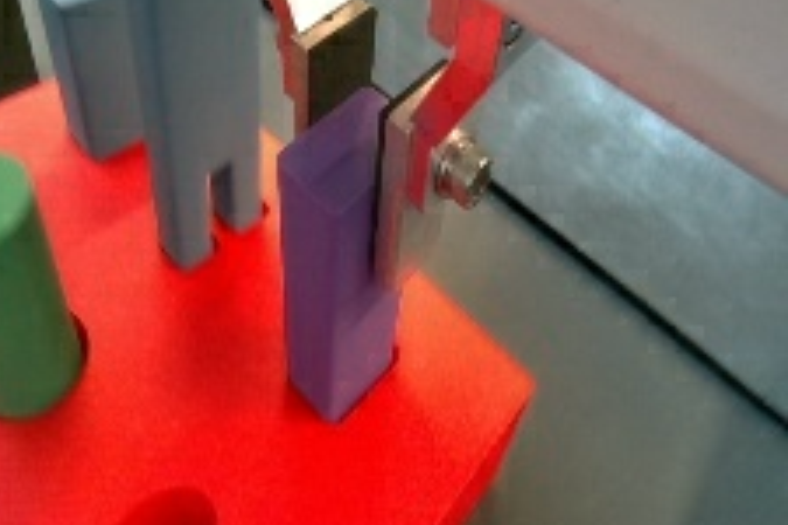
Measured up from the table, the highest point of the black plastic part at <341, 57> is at 5.1 inches.
